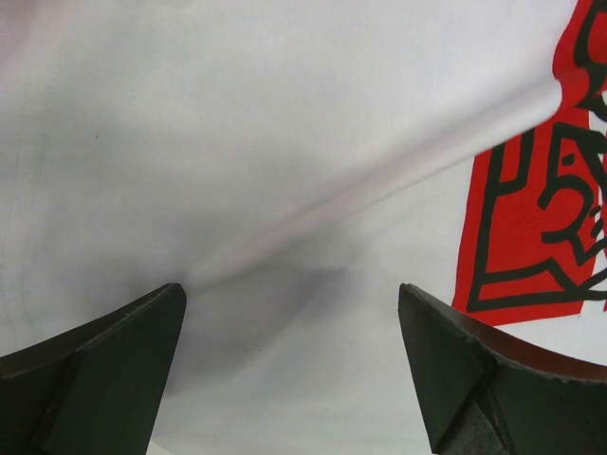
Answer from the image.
The side offset from the fingertips to the cloth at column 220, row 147 works out to 2.6 centimeters to the left.
Moving straight along its axis, the tool tip reaches the level of the cloth after 3.8 centimeters.
